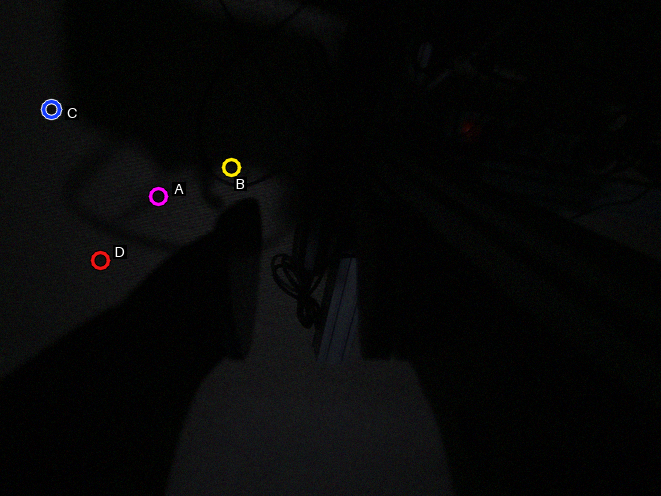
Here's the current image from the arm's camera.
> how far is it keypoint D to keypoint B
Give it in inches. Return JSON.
{"result_in": 10.6}
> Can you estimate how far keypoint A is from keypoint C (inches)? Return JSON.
{"result_in": 7.0}
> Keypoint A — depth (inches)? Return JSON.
{"result_in": 22.2}
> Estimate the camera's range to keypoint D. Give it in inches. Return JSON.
{"result_in": 23.4}
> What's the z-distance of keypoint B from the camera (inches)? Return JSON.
{"result_in": 22.0}
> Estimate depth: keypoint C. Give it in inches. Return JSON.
{"result_in": 19.9}
